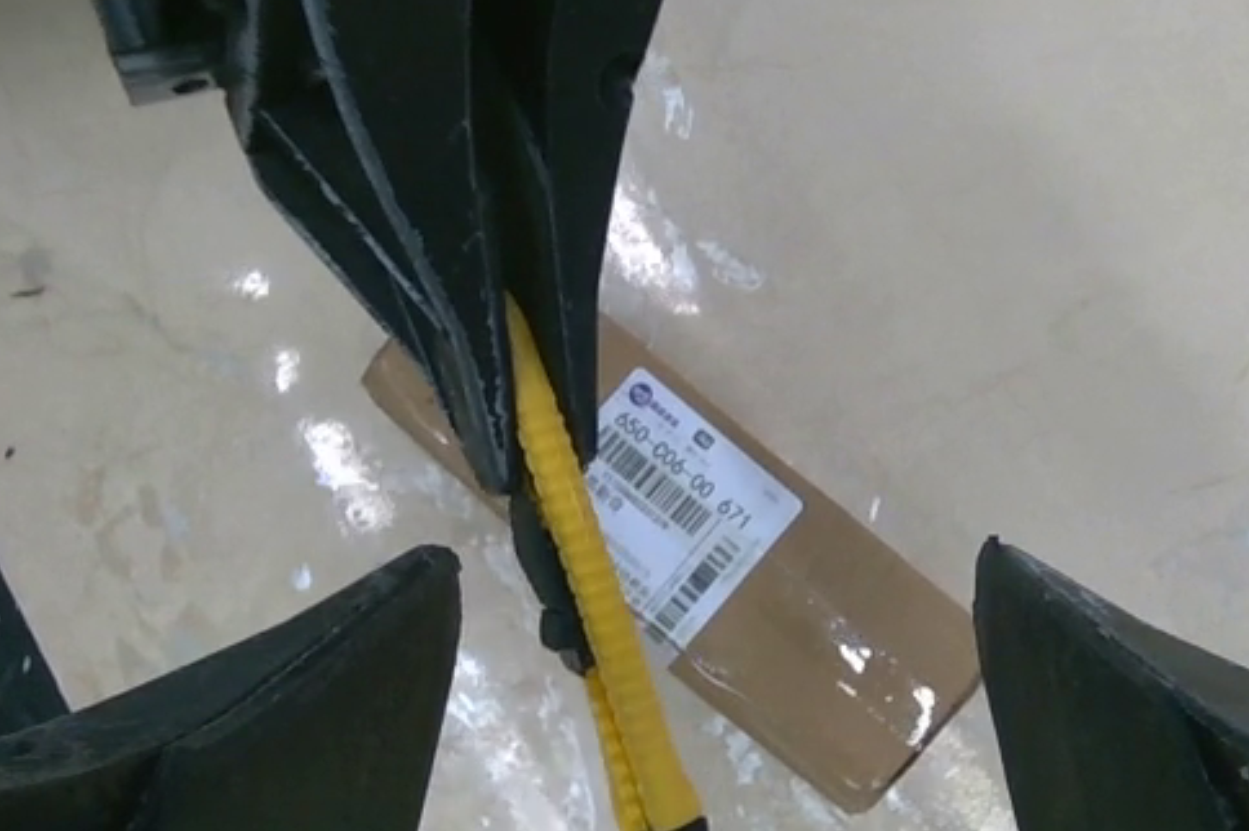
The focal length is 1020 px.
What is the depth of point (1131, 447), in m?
0.419
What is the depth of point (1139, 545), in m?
0.413
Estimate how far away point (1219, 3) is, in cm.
44.6
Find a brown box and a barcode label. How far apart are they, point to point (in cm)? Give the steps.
Brown box: at (837, 654), depth ≈ 34.1 cm
Barcode label: at (729, 550), depth ≈ 34.6 cm
Offset in the image plane ≈ 5.0 cm
Depth offset = 34.6 - 34.1 = 0.5 cm
Distance = sqrt(offset in the image plane^2 + depth offset^2) = sqrt(5.0^2 + 0.5^2) = 5.0 cm
